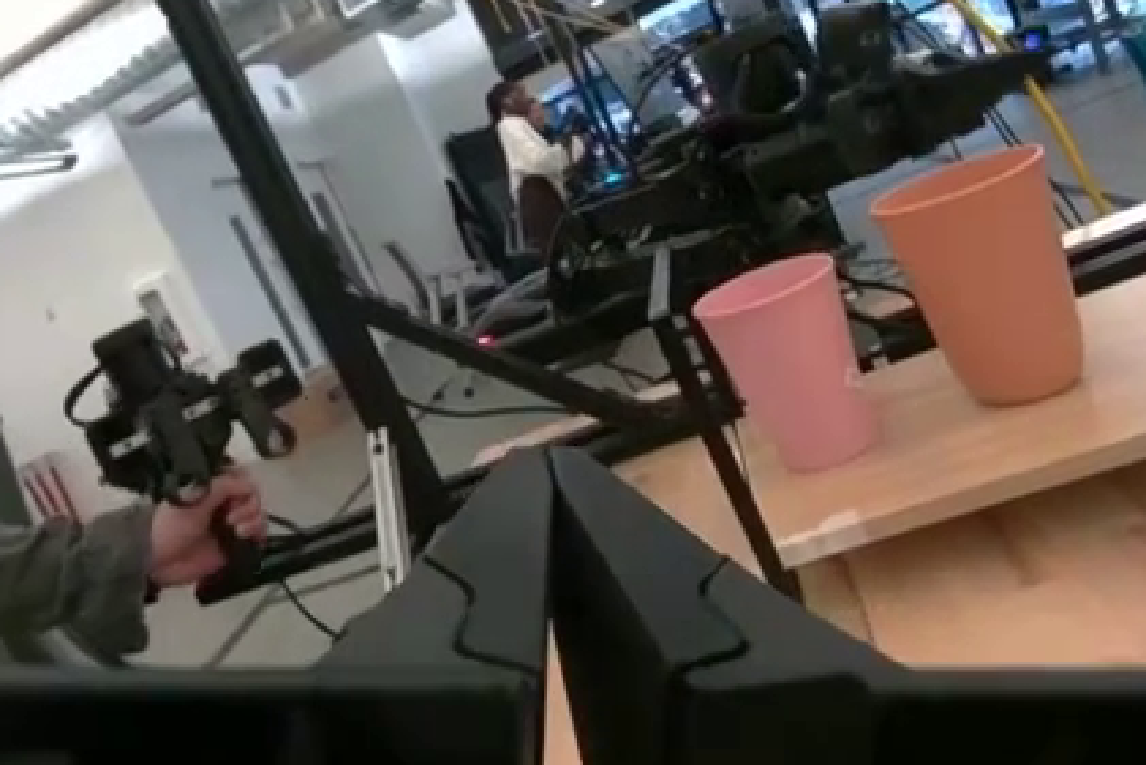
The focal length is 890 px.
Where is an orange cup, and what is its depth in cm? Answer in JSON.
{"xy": [964, 219], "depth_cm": 43.8}
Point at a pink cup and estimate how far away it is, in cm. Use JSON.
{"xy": [771, 319], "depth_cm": 47.3}
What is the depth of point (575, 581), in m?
0.087
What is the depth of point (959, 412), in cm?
48.9
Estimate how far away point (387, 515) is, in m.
0.788
